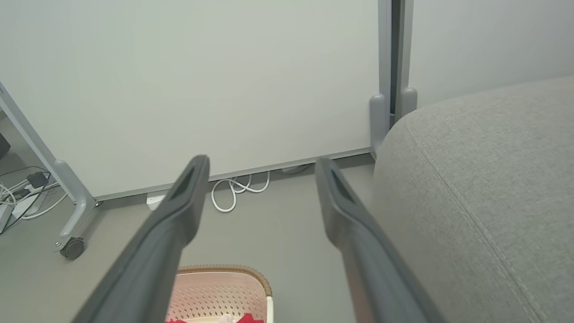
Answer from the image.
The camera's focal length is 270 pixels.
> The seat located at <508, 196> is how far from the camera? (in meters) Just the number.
0.256
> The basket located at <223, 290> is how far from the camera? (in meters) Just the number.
0.503
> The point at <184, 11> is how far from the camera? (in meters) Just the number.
0.555
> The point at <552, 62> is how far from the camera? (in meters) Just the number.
0.680
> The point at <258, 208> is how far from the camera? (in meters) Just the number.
0.794
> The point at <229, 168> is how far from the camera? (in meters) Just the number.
0.816
